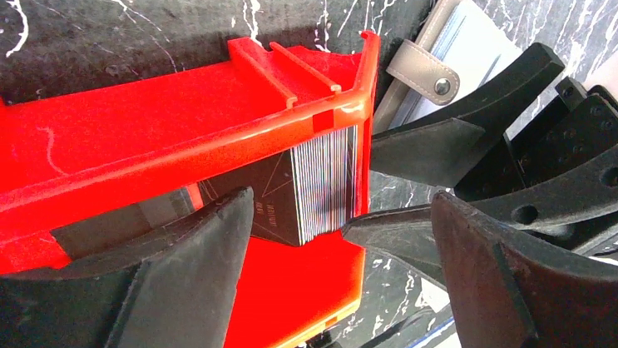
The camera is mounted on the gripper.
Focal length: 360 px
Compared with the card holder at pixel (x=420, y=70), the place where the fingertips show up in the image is lower.
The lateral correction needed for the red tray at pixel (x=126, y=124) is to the left.
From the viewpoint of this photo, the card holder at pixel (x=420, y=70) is 0.202 m away.
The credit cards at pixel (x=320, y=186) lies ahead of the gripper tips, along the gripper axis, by 0.009 m.
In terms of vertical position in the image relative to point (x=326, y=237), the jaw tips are further up.
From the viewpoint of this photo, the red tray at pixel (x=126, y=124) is 0.114 m away.
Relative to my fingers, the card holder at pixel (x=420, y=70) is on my right.
